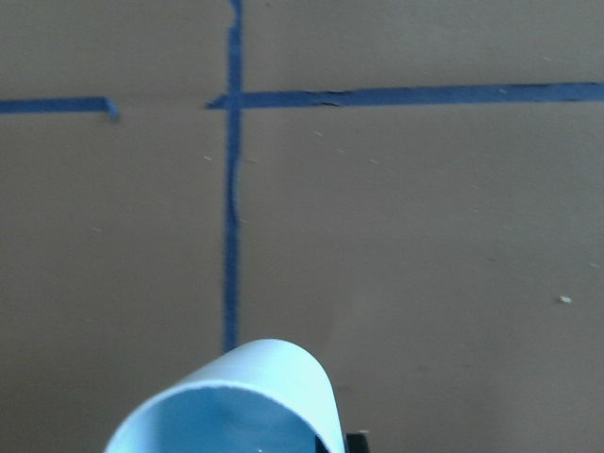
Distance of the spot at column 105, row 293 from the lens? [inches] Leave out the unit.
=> 11.4
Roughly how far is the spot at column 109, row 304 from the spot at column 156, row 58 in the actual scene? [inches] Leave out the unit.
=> 6.4
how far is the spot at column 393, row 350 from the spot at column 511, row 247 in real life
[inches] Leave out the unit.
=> 3.4
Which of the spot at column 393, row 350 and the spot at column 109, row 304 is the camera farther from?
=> spot at column 109, row 304
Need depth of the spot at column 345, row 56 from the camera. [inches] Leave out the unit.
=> 10.1
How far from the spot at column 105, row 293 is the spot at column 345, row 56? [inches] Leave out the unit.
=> 8.5
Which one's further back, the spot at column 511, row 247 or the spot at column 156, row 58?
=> spot at column 156, row 58
